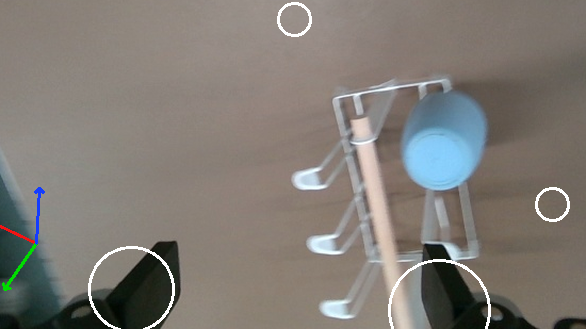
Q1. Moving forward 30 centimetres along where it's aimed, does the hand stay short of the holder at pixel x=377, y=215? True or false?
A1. false

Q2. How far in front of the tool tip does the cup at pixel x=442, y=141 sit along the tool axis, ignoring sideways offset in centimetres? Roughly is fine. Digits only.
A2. 16

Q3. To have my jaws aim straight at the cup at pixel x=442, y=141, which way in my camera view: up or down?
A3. up

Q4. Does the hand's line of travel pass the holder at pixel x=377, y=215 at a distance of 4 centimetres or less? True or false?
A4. false

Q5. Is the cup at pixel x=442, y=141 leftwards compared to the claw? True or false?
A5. false

